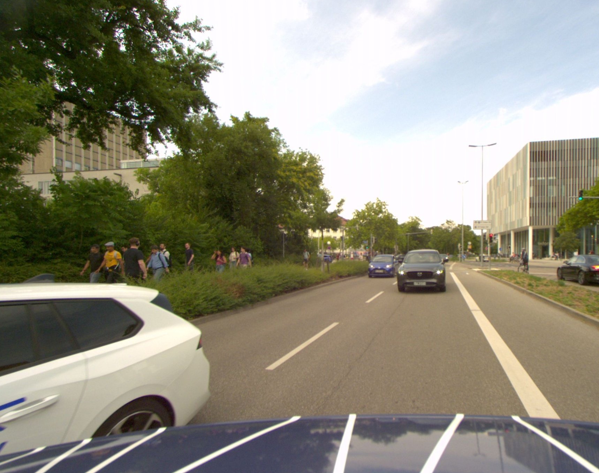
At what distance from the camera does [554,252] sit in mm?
58052

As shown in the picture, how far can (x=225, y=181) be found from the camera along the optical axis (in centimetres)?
2105

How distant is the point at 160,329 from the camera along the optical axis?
8.99 ft

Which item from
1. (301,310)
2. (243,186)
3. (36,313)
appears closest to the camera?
(36,313)

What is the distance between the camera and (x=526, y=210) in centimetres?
6893

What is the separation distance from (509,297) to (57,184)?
53.3 ft

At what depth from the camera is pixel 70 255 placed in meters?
12.6

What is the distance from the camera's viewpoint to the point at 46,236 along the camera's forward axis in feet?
40.0

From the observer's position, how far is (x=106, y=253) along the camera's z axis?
12656 mm

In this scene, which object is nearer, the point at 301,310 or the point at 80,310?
the point at 80,310

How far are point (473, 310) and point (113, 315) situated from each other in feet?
27.6

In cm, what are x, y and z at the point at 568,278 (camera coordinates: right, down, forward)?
(1375, 207, 1394)

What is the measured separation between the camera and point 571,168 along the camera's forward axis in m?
64.4

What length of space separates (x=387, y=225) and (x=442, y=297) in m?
50.7

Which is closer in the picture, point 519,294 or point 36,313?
point 36,313

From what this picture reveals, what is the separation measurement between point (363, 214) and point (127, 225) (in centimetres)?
5313

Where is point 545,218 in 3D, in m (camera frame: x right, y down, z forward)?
(57.66, -4.48, 65.77)

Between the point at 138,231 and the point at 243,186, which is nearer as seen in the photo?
the point at 138,231

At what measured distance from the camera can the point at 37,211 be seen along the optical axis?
11.7 m

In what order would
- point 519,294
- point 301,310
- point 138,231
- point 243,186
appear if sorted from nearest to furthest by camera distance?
point 301,310 → point 519,294 → point 138,231 → point 243,186

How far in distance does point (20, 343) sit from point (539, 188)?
87.8 meters

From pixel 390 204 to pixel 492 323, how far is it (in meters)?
58.0

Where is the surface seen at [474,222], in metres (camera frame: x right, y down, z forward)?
(17.54, -1.45, 29.13)
